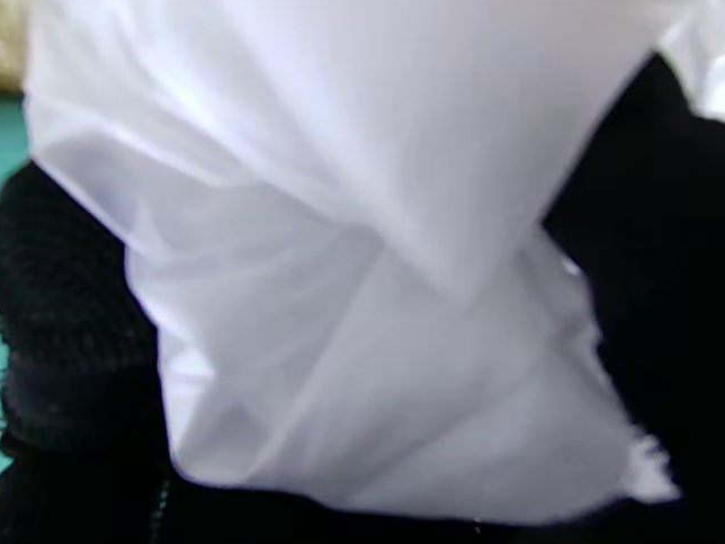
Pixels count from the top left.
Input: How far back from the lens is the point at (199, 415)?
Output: 3.4in
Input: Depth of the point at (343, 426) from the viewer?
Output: 3.4in
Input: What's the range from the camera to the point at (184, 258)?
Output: 3.4in
